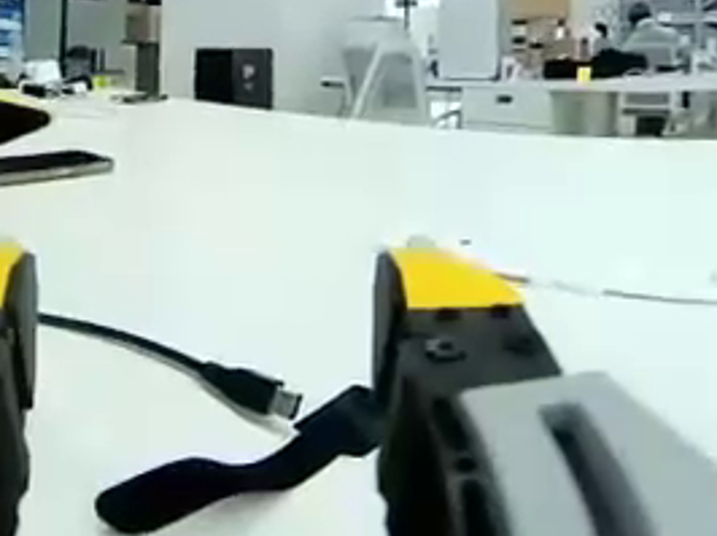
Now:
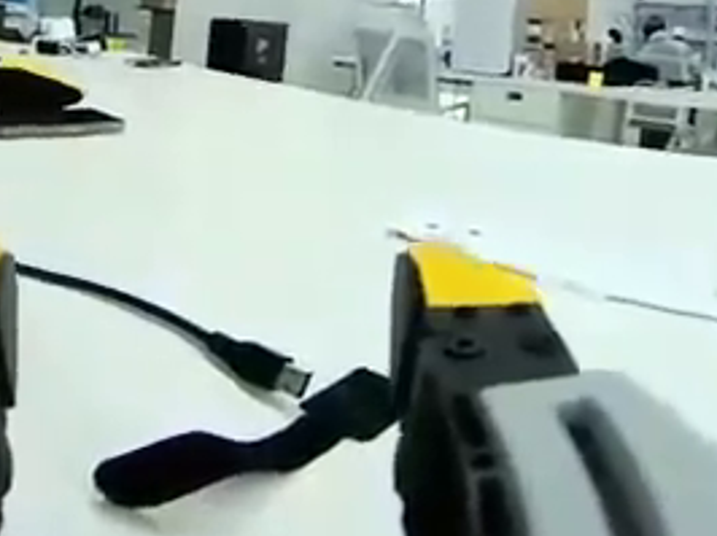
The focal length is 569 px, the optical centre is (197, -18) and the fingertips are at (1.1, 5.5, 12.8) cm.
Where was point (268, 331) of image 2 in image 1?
[259, 357]
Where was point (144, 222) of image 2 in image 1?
[136, 259]
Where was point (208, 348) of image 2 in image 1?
[203, 378]
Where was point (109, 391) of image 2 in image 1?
[109, 426]
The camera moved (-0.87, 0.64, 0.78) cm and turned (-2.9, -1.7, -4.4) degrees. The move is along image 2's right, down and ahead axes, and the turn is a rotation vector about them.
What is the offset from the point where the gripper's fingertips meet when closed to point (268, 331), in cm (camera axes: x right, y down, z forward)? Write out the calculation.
Same point in image 1: (259, 357)
Lens distortion: too large to triangulate
Depth by eye ~ 22.8 cm
Right of the camera ~ 3.3 cm
Down from the camera ~ 16.3 cm
Offset = (right, down, depth) - fingertips = (3.3, 16.3, 22.8) - (1.1, 5.5, 12.8) = (2.2, 10.8, 10.0) cm
Is that point where the fingertips would close? no
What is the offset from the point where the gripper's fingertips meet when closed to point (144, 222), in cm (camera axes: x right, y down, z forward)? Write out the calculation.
Same point in image 1: (136, 259)
Lens distortion: too large to triangulate
Depth by eye ~ 35.4 cm
Right of the camera ~ -3.5 cm
Down from the camera ~ 16.0 cm
Offset = (right, down, depth) - fingertips = (-3.5, 16.0, 35.4) - (1.1, 5.5, 12.8) = (-4.6, 10.5, 22.6) cm
Is that point where the fingertips would close? no
